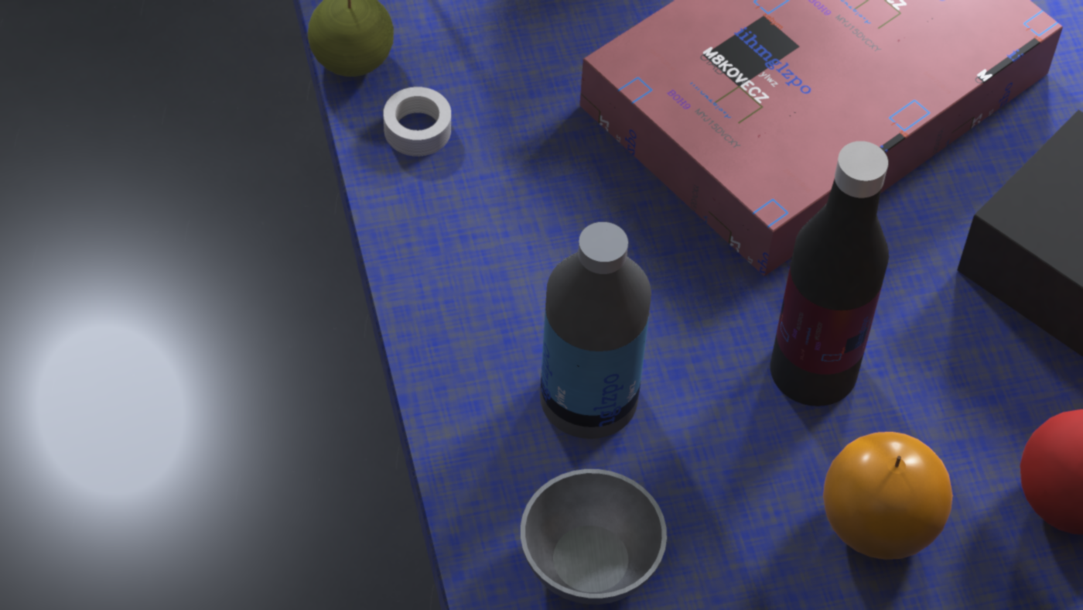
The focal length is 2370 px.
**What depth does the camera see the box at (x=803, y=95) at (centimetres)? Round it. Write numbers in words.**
One hundred sixty-eight centimetres.

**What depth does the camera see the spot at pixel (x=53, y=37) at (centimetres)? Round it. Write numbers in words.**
Two hundred seventy-five centimetres.

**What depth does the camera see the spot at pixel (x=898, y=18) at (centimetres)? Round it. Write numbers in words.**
One hundred seventy-two centimetres.

